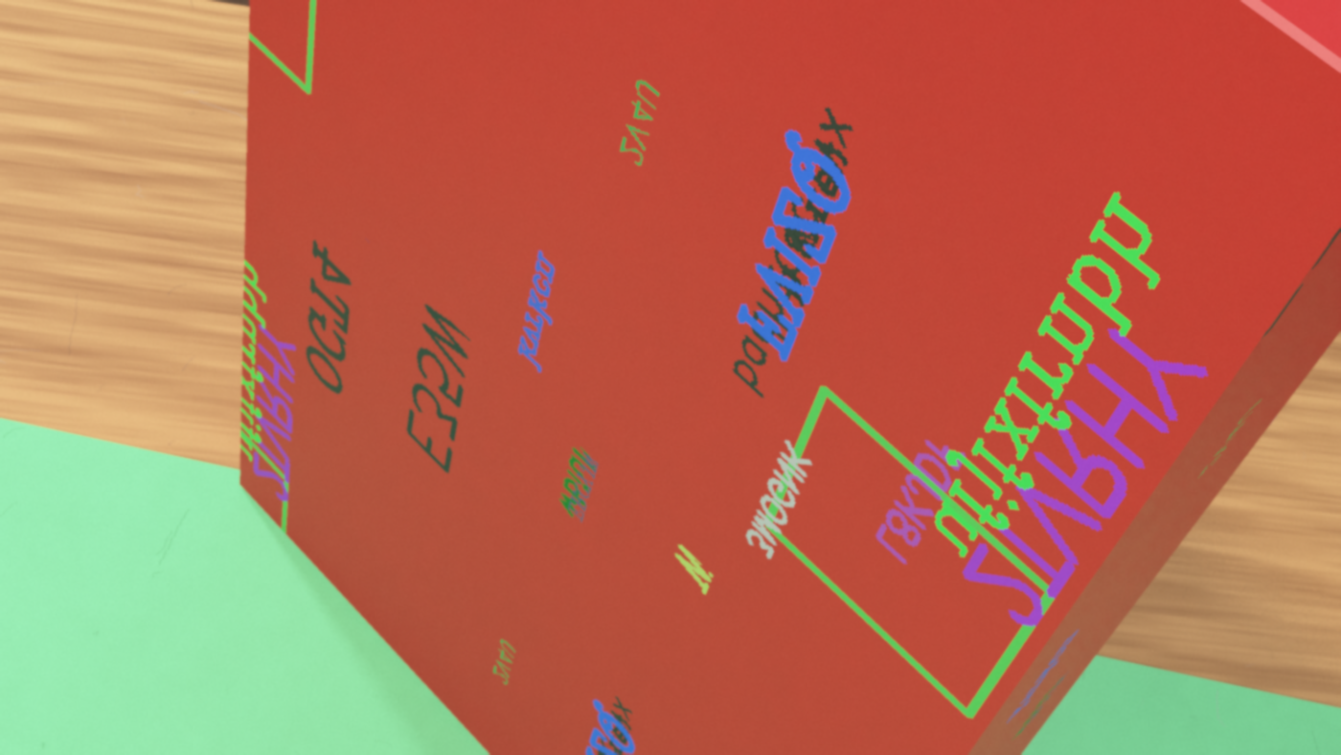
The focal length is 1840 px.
(1) Looking at this photo, what's the depth of the spot at pixel (1026, 321), in cm?
Solution: Depth: 23.3 cm.
(2) Measure the straight-line distance from the spot at pixel (828, 734) to the spot at pixel (303, 449). Answer in cm.
Solution: About 15.8 cm apart.
(3) Where along the depth axis is the spot at pixel (303, 449), counting from the camera, in cm?
Solution: The camera is 41.9 cm from the spot at pixel (303, 449).
(4) Give me the depth of the spot at pixel (646, 64). Answer in cm.
Solution: 26.3 cm, roughly.
